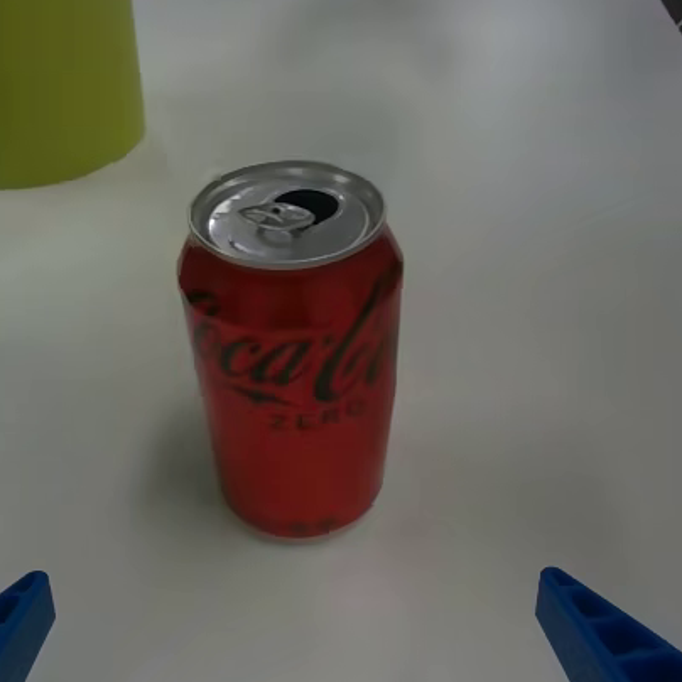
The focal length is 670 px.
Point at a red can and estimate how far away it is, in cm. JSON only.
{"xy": [292, 304], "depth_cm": 17.1}
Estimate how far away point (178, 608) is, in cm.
23.5
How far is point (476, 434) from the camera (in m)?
0.29
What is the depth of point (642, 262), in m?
0.37
